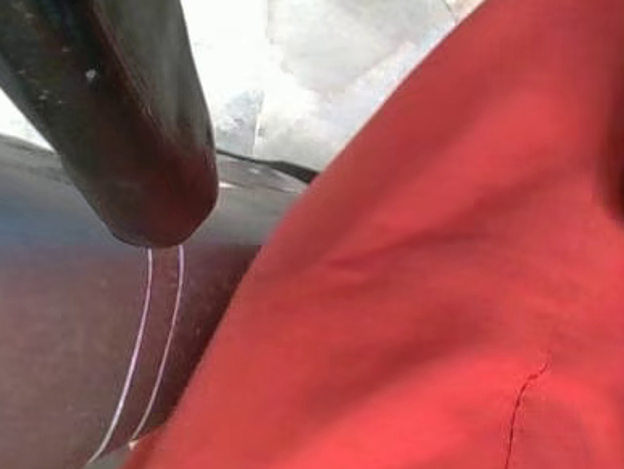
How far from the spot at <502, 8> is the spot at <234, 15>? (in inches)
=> Approx. 23.8 inches.
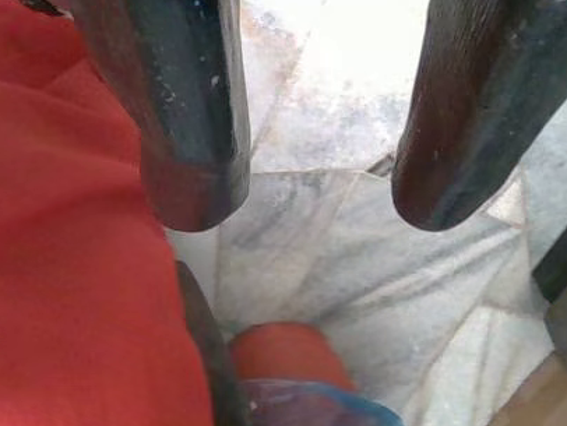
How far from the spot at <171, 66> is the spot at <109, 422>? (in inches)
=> Approx. 8.1 inches.
